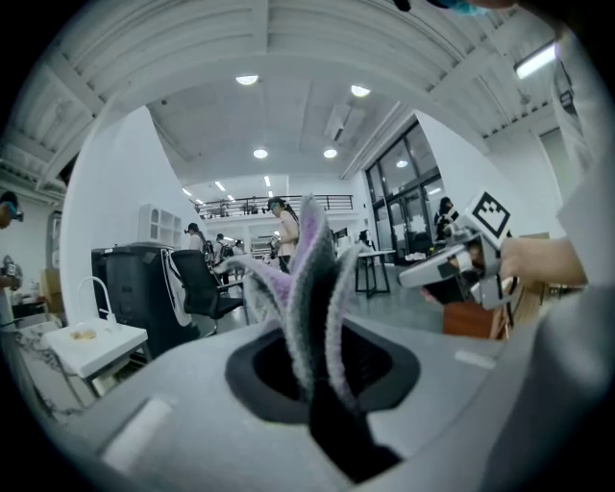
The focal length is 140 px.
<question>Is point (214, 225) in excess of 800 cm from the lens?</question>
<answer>no</answer>
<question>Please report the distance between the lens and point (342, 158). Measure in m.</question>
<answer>roughly 6.268 m</answer>
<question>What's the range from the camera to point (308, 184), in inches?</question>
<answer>roughly 264.1 in</answer>
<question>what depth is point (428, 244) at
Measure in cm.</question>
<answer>roughly 335.7 cm</answer>
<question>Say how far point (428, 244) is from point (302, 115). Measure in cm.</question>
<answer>roughly 583.1 cm</answer>
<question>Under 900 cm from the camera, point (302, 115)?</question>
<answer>yes</answer>
